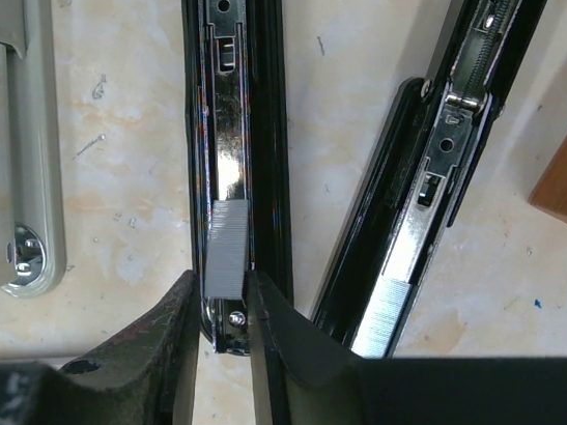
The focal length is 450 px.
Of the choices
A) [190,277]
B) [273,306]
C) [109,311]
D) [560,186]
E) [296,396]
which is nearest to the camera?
[296,396]

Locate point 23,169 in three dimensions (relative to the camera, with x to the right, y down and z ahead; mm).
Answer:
(-110, -18, 178)

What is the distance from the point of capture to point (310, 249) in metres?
0.187

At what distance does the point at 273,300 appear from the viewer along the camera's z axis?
0.114 metres

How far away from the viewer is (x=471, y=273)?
186 mm

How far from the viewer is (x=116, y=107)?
18.0cm

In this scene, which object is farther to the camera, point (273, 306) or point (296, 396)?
point (273, 306)

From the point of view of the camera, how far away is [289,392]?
72mm

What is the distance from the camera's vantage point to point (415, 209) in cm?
15.4

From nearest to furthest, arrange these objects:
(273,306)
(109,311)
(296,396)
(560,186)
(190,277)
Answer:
1. (296,396)
2. (273,306)
3. (190,277)
4. (560,186)
5. (109,311)

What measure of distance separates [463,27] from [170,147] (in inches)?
4.47

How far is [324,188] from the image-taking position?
18.2cm

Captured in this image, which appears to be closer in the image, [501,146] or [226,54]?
[226,54]

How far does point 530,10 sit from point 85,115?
164 mm

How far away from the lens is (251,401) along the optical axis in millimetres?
200

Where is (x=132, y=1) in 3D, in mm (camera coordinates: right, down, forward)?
(-60, -84, 173)

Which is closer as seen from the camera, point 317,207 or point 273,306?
point 273,306

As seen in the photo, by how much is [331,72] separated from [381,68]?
19 mm

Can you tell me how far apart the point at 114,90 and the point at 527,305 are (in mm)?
188

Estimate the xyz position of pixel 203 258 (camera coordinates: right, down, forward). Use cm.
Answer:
(-3.3, 1.9, 17.9)

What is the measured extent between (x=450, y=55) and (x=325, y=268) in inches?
3.57

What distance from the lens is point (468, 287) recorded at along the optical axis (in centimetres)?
18.7

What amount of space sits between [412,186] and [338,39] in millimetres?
64
